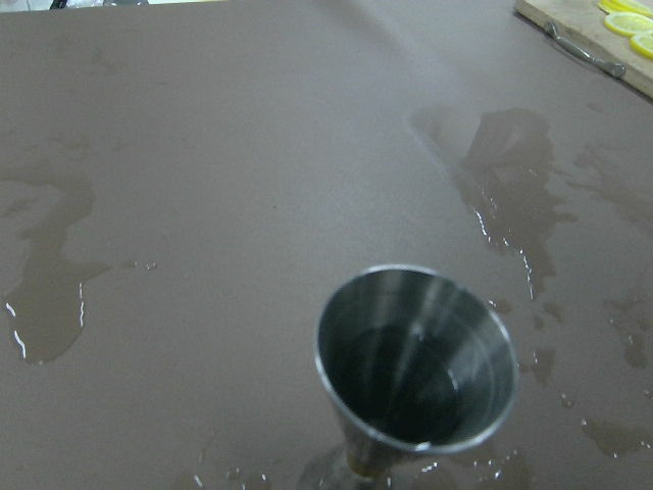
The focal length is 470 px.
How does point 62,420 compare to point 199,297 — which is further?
point 199,297

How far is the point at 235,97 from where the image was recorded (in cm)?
38.6

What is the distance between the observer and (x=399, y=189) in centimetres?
33.2

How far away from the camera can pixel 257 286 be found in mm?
261

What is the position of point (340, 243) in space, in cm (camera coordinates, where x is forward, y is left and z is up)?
(29.0, -0.8, 0.3)

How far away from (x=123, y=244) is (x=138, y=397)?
0.095 metres

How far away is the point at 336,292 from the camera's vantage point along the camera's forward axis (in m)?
0.116

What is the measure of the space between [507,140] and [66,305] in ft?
1.122

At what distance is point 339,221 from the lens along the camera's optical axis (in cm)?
30.3

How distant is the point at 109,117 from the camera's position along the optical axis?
34.8cm

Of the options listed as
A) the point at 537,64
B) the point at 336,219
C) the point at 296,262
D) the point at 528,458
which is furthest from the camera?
the point at 537,64

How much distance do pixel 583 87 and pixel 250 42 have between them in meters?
0.336

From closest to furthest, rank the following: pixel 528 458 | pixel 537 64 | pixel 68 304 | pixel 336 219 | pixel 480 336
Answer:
pixel 480 336
pixel 528 458
pixel 68 304
pixel 336 219
pixel 537 64

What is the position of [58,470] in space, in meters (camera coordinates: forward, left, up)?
(0.187, 0.107, -0.088)

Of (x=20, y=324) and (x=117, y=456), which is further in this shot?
(x=20, y=324)

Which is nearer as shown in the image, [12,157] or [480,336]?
[480,336]

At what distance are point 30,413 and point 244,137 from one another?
0.224 metres

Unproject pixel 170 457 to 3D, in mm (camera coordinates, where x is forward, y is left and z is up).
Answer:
(196, 64, -87)

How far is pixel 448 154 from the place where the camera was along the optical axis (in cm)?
36.9

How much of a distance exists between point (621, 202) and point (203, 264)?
1.007 feet

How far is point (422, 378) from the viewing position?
5.40 inches

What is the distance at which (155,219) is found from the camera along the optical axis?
0.933 feet

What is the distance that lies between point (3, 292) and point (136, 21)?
1.058ft
